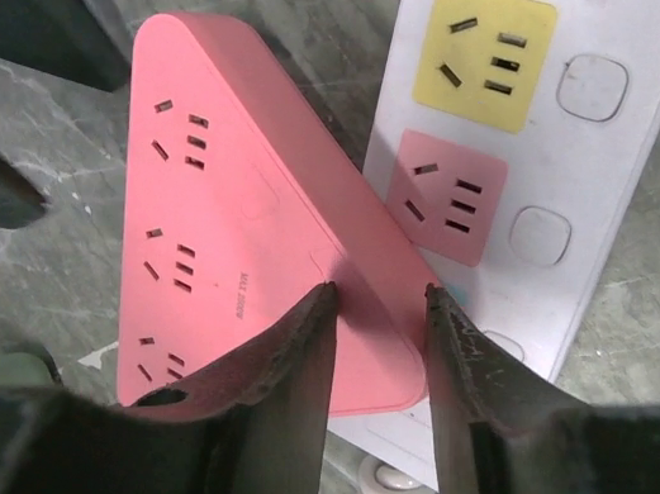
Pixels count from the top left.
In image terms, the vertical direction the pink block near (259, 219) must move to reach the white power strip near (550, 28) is up.
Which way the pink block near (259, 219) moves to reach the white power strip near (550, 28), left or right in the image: right.
